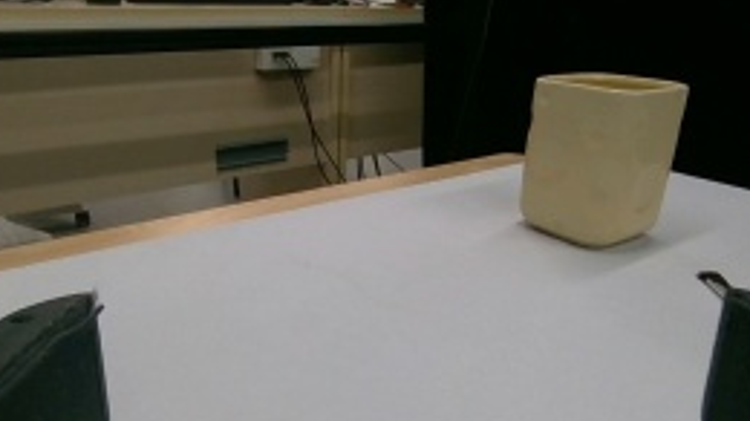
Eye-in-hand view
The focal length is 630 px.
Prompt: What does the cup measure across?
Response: Approximately 3.9 in.

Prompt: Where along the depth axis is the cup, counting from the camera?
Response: Approximately 15.7 in.

